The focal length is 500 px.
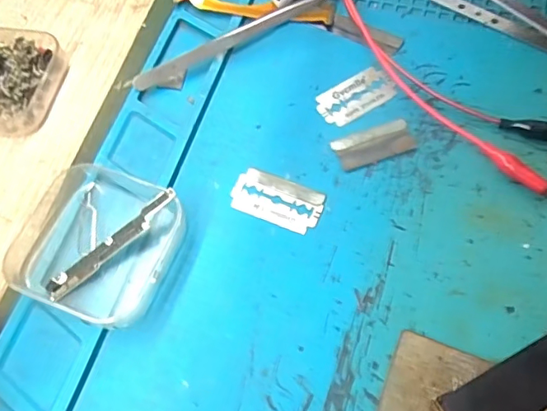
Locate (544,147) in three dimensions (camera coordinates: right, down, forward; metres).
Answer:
(0.129, -0.027, 0.236)

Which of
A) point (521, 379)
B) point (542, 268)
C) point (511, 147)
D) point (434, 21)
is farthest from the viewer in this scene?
point (434, 21)

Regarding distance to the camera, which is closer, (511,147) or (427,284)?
(427,284)

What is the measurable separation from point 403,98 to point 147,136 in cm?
13.1

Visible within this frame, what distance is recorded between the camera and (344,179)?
23.6 centimetres

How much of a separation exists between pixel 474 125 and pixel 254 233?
0.396 feet

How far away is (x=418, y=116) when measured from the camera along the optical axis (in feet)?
0.817

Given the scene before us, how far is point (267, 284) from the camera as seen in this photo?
21.7 centimetres

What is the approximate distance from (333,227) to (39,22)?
221 millimetres

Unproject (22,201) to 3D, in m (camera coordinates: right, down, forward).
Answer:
(-0.123, -0.002, 0.248)

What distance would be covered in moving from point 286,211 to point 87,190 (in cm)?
9.3

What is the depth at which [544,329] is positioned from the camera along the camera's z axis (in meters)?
0.199

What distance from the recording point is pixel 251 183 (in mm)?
237

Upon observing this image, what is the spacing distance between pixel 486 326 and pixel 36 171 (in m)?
0.224

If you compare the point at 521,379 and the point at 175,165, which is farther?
the point at 175,165

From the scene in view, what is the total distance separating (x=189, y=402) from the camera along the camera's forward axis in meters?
0.196

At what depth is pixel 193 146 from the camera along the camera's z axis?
250 millimetres

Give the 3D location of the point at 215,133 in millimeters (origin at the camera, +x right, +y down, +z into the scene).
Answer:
(-29, -36, 253)

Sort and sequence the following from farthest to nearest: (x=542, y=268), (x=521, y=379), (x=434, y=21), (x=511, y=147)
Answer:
(x=434, y=21), (x=511, y=147), (x=542, y=268), (x=521, y=379)

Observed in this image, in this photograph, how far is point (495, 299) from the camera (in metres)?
0.206

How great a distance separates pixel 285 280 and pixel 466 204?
0.090 metres

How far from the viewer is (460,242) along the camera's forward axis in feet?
0.718

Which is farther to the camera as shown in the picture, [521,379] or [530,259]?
[530,259]
